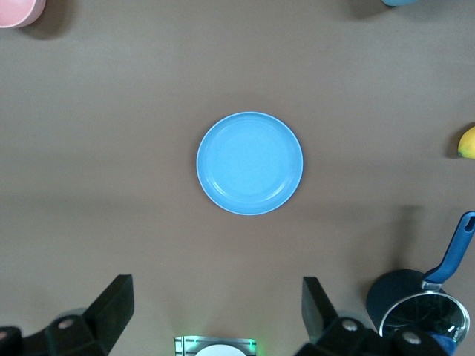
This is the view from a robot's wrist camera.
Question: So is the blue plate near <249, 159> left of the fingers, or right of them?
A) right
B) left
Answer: A) right

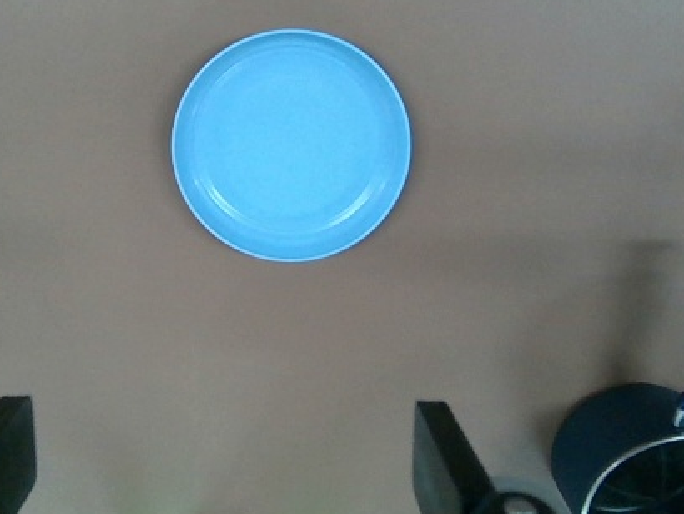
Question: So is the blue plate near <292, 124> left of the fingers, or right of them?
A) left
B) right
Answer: B) right

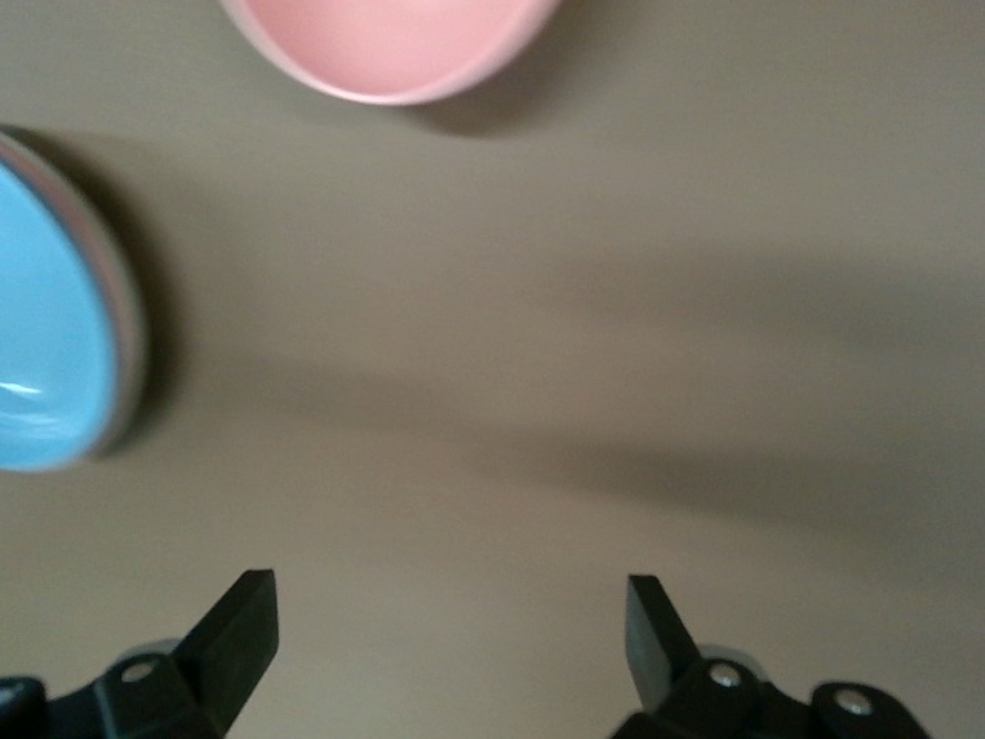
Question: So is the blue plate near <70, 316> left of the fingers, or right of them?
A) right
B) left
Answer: B) left

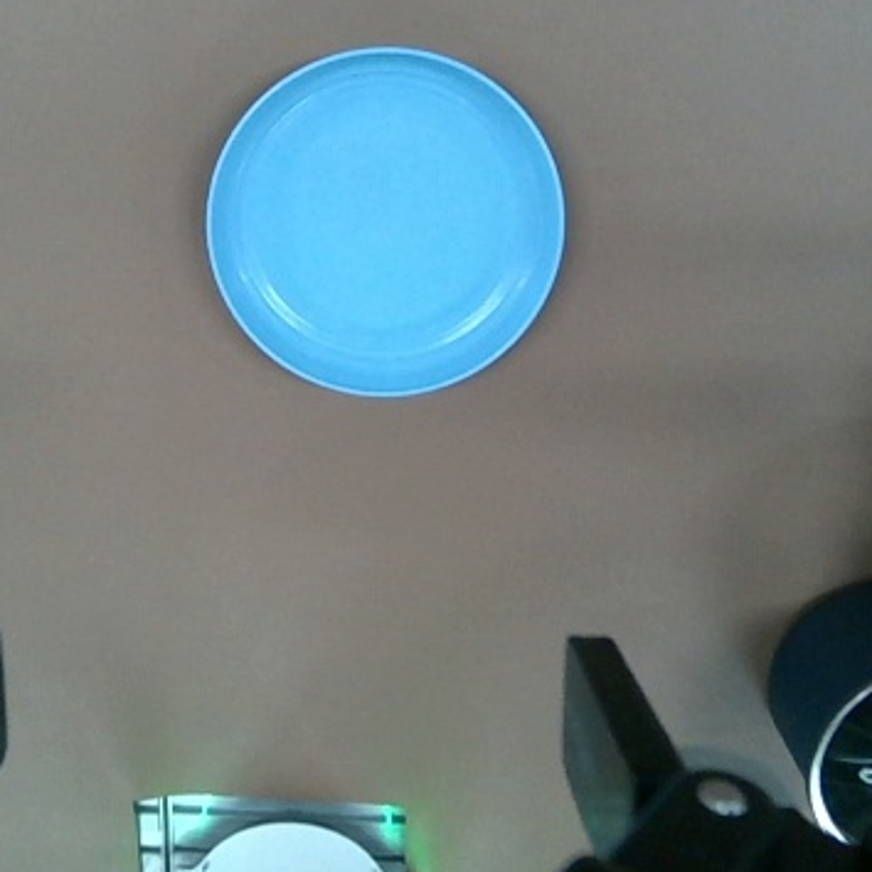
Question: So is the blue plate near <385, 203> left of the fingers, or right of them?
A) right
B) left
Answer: A) right

